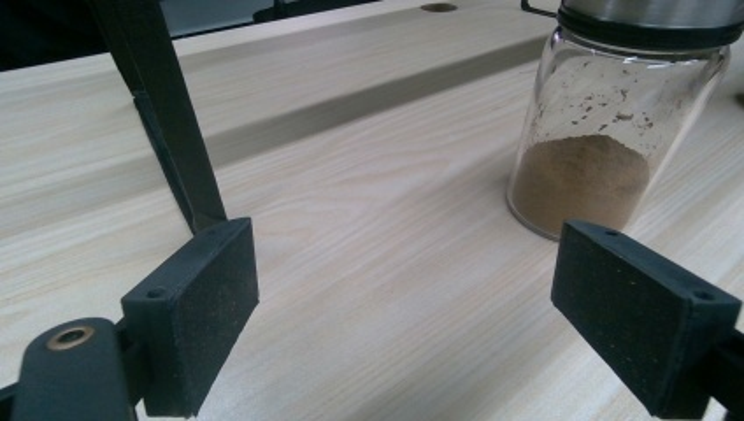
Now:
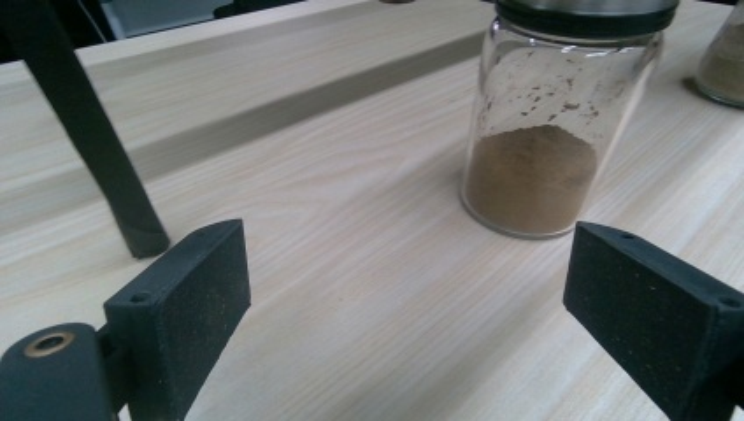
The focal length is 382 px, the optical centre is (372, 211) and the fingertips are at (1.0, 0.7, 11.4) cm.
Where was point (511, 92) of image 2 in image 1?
[563, 101]
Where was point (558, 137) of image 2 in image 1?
[609, 147]
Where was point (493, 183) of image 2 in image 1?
[543, 188]
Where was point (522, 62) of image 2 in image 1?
[577, 71]
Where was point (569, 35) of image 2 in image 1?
[632, 46]
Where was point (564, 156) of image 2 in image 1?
[615, 166]
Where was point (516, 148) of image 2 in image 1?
[566, 155]
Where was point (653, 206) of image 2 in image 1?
[704, 220]
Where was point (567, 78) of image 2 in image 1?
[622, 89]
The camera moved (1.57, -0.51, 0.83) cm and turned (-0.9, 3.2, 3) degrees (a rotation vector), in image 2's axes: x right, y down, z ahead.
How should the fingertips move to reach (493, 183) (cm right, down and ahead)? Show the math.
Match in image 1: (543, 188)
Lens distortion: small
With the camera's turn undone = (543, 188) rotated by (0.9, -3.2, -3) degrees = (517, 174)
Disparity in x = 517 - 493 = 24 px
Pixels from centre = 517 - 372 = 145 px
Depth = (focal length × move right - pixels from centre × move ahead) / disparity = (382 × 1.57 - 145 × 0.83) / 24 = (599.74 - 120.35) / 24 = 479.39 / 24 = 20.0 cm
Right of the camera = (x - centre x) × depth / focal length = (493 - 372) × 20.0 / 382 = 6.3 cm
Down from the camera = (y - centre y) × depth / focal length = (183 - 211) × 20.0 / 382 = -1.5 cm
Offset = (right, down, depth) - fingertips = (6.3, -1.5, 20.0) - (1.0, 0.7, 11.4) = (5.3, -2.2, 8.6) cm
Between the fingers? no
